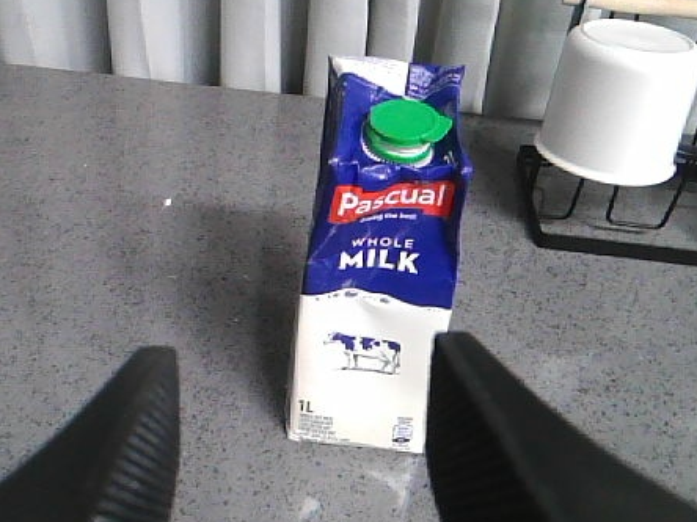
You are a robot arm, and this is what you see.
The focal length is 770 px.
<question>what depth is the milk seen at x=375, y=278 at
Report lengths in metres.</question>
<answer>around 0.361 m</answer>
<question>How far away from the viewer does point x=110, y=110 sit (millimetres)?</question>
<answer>around 688 mm</answer>
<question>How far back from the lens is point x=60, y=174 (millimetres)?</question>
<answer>around 602 mm</answer>
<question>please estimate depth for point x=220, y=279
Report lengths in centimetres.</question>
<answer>around 52.5 cm</answer>
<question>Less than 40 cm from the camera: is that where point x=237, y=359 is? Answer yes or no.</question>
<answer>no</answer>
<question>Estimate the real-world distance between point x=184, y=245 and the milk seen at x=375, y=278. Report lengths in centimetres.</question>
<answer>around 23.1 cm</answer>
